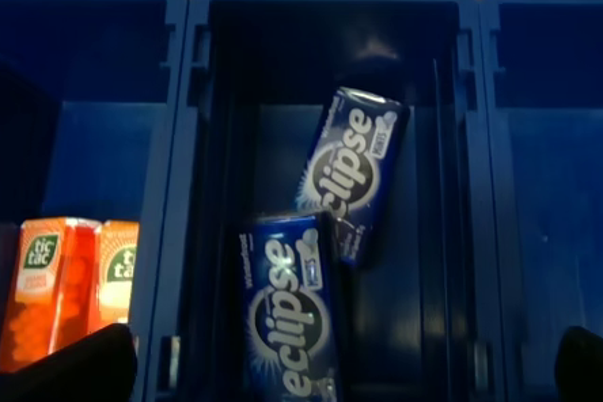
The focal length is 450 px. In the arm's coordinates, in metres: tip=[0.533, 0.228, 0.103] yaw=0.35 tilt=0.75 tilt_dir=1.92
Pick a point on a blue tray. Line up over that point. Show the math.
Blue tray: pixel (586, 213)
Going straight down, the gripper lands at: (351, 316)
Offset right in the image ≈ 0.113 m
Offset up in the image ≈ 0.049 m
Image right, in the arm's axes = (cos(yaw), sin(yaw)) = (cos(0.35), sin(0.35)) = (0.939, 0.343)
Image up, in the arm's axes = (-sin(yaw), cos(yaw)) = (-0.343, 0.939)
Move = offset right × image right + offset up × image up = 0.113 × (0.939, 0.343) + 0.049 × (-0.343, 0.939) = (0.089, 0.085) m
Target = tip + move = (0.533, 0.228) + (0.089, 0.085) = (0.622, 0.313) m
Distance to move = √(0.089² + 0.085²) = 0.123 m
Lined up before moving (within 0.02 m)? 0.123 ≥ 0.02, so no
